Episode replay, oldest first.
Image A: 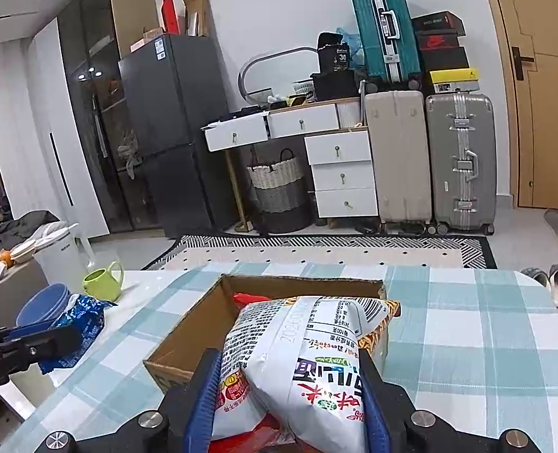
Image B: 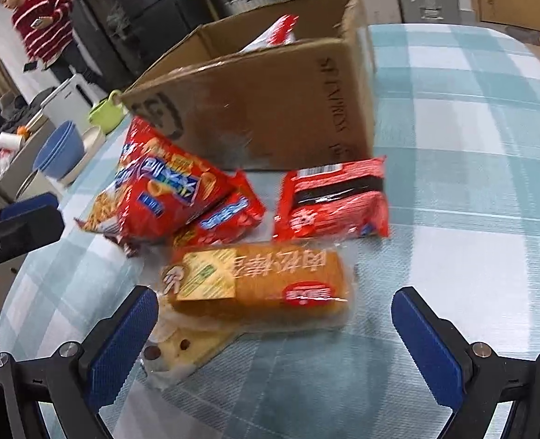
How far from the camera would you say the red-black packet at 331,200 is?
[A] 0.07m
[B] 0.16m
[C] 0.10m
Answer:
B
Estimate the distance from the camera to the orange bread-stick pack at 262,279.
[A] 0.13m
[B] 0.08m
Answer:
A
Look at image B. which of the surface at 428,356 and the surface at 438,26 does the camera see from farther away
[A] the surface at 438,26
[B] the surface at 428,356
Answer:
A
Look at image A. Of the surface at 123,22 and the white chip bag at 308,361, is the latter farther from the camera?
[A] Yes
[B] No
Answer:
B
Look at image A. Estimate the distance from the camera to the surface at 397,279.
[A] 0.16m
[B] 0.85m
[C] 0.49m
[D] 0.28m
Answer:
C
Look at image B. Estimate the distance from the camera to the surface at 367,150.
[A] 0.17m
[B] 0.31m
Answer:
A
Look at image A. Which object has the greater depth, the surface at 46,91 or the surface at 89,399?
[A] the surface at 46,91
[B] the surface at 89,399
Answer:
A
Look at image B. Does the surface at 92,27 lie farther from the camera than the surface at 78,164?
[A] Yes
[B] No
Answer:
A
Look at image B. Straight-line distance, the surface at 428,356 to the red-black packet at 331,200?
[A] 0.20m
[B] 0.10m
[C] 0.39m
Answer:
B
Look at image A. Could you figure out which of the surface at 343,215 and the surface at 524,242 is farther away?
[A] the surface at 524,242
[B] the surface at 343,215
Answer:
B
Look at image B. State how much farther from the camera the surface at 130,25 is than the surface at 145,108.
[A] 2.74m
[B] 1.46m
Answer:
B
